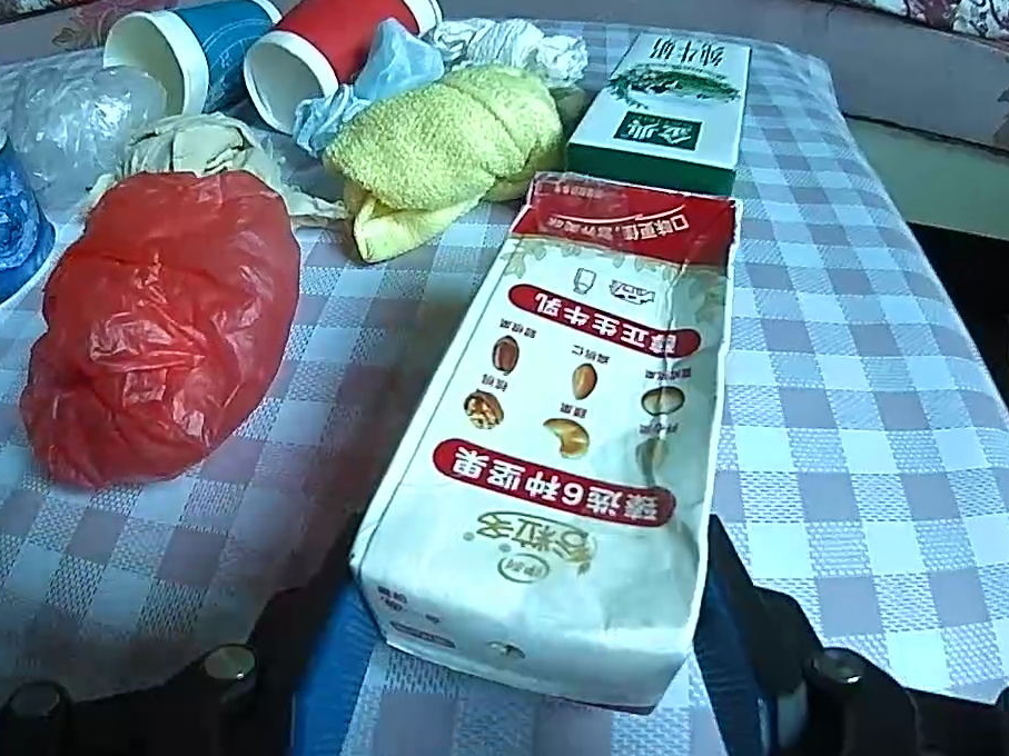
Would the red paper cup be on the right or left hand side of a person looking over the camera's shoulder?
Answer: Left
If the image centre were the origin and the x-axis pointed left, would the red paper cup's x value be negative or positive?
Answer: Positive
